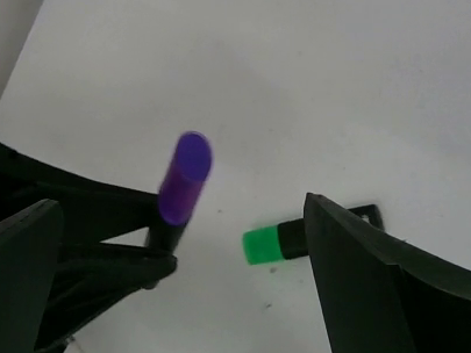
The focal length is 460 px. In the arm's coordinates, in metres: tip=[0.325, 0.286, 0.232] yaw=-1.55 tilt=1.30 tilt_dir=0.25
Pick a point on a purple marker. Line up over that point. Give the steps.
Purple marker: pixel (183, 177)
Where the gripper would land: (392, 255)
Gap right in the image ~ -0.015 m
Gap up in the image ~ 0.016 m
Image right, in the arm's axes = (cos(yaw), sin(yaw)) = (cos(-1.55), sin(-1.55)) = (0.021, -1.000)
Image up, in the arm's axes = (-sin(yaw), cos(yaw)) = (1.000, 0.021)
Move = gap right * image right + gap up * image up = -0.015 * (0.021, -1.000) + 0.016 * (1.000, 0.021) = (0.016, 0.015) m
New position = tip + move = (0.325, 0.286) + (0.016, 0.015) = (0.341, 0.301) m
Length of the move = sqrt(0.016**2 + 0.015**2) = 0.022 m
Already lined up (within 0.02 m)? 0.022 >= 0.02, so no
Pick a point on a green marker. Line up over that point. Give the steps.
Green marker: pixel (272, 243)
Where the gripper would land: (392, 255)
Gap right in the image ~ -0.080 m
Gap up in the image ~ 0.015 m
Image right, in the arm's axes = (cos(yaw), sin(yaw)) = (cos(-1.55), sin(-1.55)) = (0.021, -1.000)
Image up, in the arm's axes = (-sin(yaw), cos(yaw)) = (1.000, 0.021)
Move = gap right * image right + gap up * image up = -0.080 * (0.021, -1.000) + 0.015 * (1.000, 0.021) = (0.013, 0.080) m
New position = tip + move = (0.325, 0.286) + (0.013, 0.080) = (0.338, 0.366) m
Length of the move = sqrt(0.013**2 + 0.080**2) = 0.081 m
Already lined up (within 0.02 m)? 0.081 >= 0.02, so no
